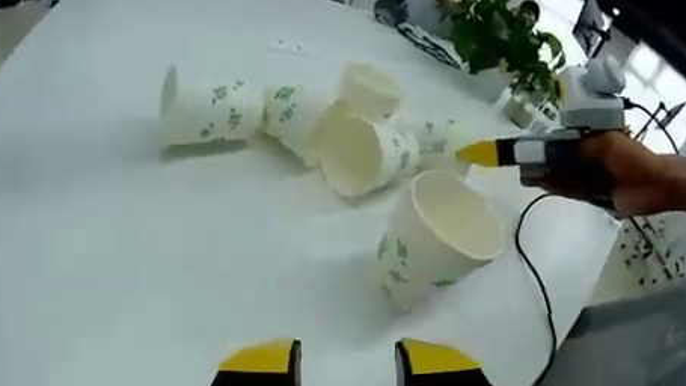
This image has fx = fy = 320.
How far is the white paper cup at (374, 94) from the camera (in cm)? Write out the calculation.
Real span ≈ 6.2 cm
Opposite edges: (343, 78), (398, 106)
Span in pixels = √((398 − 343)² + (106 − 78)²) = 62 px
Depth = focal length × real span / span in pixels = 320 × 6.2 / 62 = 32.0 cm
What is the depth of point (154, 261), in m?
0.181
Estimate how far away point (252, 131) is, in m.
0.279
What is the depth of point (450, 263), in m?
0.178
